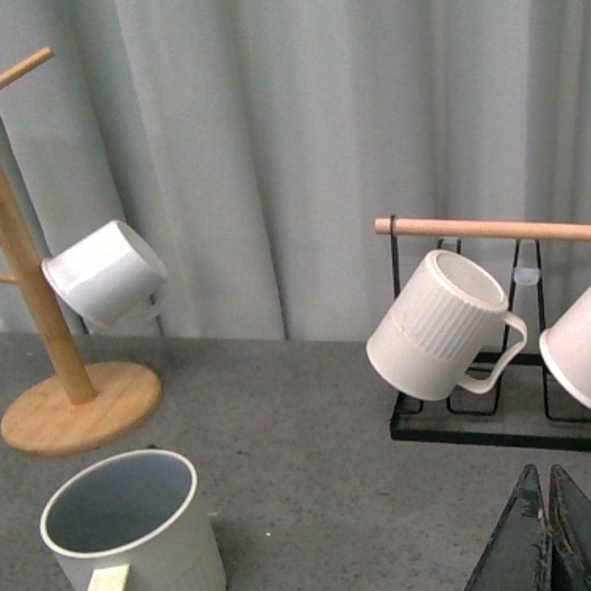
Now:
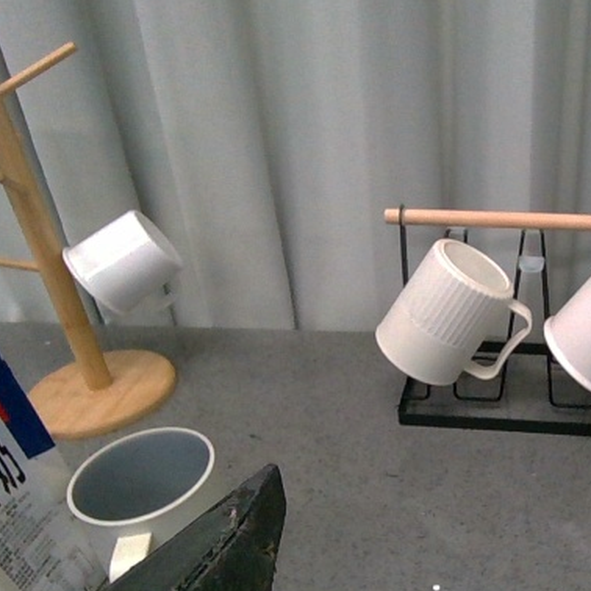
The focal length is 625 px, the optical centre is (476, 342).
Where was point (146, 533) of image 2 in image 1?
[124, 565]
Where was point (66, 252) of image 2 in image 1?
[45, 264]
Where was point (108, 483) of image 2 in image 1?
[85, 511]
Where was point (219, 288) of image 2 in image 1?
[207, 297]
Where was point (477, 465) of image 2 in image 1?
[471, 482]
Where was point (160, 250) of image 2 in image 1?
[143, 261]
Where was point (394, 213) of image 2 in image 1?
[385, 223]
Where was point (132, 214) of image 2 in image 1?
[114, 224]
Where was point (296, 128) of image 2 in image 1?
[284, 135]
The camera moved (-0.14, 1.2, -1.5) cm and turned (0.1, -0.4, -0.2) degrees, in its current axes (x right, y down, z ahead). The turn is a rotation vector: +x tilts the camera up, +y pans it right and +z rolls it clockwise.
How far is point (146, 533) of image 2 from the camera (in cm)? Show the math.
In image 1: (124, 565)
Lens distortion: small
With the camera's turn undone = (124, 565) rotated by (-0.1, 0.4, 0.2) degrees = (129, 564)
Parallax in y = 564 - 533 = 31 px
Pixels from centre = 564 - 342 = 222 px
Depth = (focal length * move down - pixels from centre * move ahead) / parallax = (625 * 1.2 - 222 * (-1.5)) / 31 = (750 - (-333)) / 31 = 1083 / 31 = 34.9 cm
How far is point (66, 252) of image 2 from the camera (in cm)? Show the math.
In image 1: (45, 264)
Lens distortion: small
With the camera's turn undone = (45, 264) rotated by (-0.1, 0.4, 0.2) degrees = (52, 264)
Parallax in x = 52 - 66 = -14 px
Pixels from centre = 52 - 476 = -424 px
Depth = (focal length * move right - pixels from centre * move ahead) / parallax = (625 * (-0.14) - (-424) * (-1.5)) / (-14) = (-87.5 - 636) / (-14) = -723.5 / (-14) = 51.7 cm
